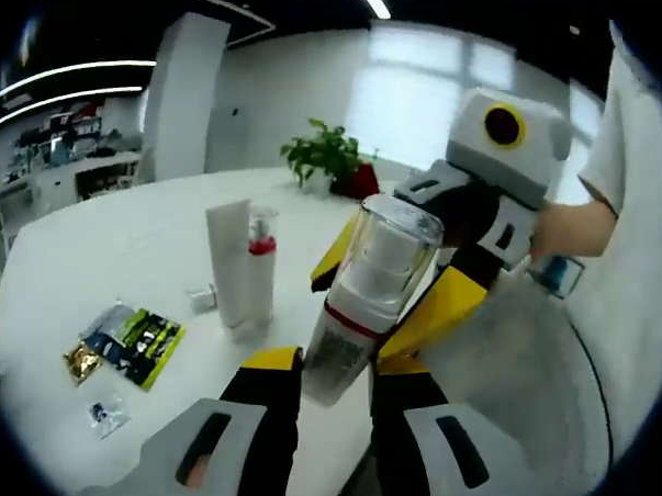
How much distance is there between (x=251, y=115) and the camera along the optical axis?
2749mm

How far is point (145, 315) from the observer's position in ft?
0.854

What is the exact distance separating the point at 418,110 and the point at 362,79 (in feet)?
2.351

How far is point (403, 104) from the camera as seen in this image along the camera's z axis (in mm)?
2017

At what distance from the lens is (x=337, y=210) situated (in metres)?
0.908

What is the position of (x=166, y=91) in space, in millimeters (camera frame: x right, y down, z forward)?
(-1854, -1766, 1678)

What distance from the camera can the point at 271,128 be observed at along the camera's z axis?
2711 millimetres

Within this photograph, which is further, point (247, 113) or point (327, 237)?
point (247, 113)

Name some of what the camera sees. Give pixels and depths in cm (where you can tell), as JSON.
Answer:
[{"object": "small red-collared pump bottle", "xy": [261, 259], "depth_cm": 27.4}, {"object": "small clear packet", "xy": [107, 415]}, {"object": "clear bottle", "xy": [373, 292]}, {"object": "white tube", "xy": [231, 265], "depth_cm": 23.2}, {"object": "potted plant", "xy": [324, 155], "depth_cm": 95.2}, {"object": "white table", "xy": [104, 248]}]

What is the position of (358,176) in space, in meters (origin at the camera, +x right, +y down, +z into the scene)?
(0.135, -0.352, 1.103)

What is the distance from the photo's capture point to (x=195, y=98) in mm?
2073

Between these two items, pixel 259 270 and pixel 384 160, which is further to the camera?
pixel 384 160

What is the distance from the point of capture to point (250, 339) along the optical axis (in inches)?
11.56

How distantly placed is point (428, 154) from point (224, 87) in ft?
10.542

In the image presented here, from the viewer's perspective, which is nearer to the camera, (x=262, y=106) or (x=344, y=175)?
(x=344, y=175)

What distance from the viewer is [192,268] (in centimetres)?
40.0

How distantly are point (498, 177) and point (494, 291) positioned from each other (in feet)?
0.253

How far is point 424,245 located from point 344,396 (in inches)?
9.89
